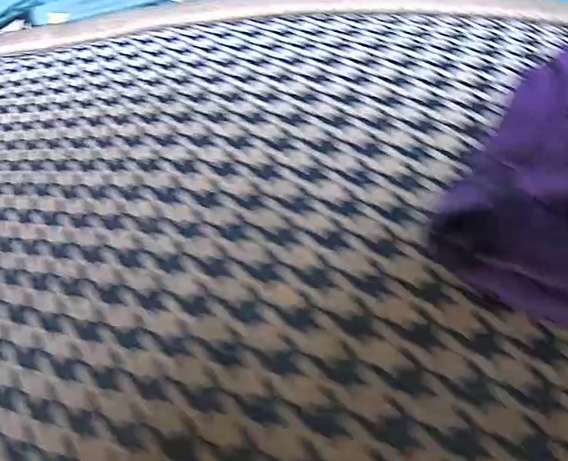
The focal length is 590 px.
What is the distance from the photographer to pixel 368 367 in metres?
0.211

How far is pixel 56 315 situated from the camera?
10.59 inches

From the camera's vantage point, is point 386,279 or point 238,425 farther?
point 386,279

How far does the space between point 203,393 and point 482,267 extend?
12.3cm

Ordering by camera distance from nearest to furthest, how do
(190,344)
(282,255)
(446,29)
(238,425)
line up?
(238,425) → (190,344) → (282,255) → (446,29)

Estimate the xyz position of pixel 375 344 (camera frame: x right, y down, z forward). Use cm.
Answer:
(3.5, 4.3, 21.8)

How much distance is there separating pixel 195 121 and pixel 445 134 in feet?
0.496

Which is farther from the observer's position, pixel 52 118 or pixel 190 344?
pixel 52 118

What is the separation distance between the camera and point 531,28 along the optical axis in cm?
37.6

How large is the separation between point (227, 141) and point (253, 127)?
0.018 metres

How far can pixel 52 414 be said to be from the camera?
0.741 ft

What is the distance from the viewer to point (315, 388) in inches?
8.22

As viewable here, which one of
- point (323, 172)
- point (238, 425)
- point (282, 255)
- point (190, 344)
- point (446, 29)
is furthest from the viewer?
point (446, 29)

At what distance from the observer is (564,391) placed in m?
0.185

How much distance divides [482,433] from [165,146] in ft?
0.805

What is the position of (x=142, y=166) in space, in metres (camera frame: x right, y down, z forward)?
(-0.084, -0.040, 0.337)

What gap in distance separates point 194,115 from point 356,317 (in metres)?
0.191

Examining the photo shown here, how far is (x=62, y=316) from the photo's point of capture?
0.268 meters

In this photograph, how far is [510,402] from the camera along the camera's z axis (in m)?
0.188

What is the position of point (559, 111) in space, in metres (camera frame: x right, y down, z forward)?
(0.117, -0.057, 0.234)

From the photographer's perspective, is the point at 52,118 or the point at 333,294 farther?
the point at 52,118

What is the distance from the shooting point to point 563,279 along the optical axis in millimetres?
210

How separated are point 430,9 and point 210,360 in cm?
31.4
